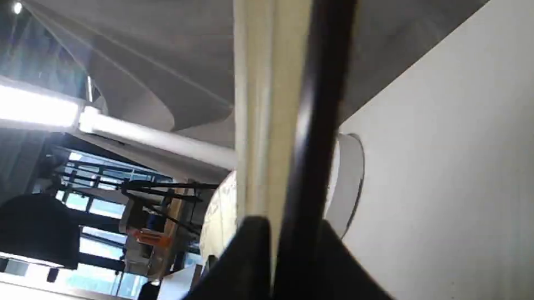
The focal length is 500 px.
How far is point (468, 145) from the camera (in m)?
0.382
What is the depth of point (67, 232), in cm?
361.7
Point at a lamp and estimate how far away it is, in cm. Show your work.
Pixel: (29, 232)
Edges: (23, 261), (36, 194)
Apparent size = √((36 − 23)² + (261 − 194)²) = 68 px
Actual size ≈ 48.8 cm
Distance = focal length × actual size / apparent size = 500 × 48.8 / 68 = 358.8 cm
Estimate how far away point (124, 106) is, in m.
2.578
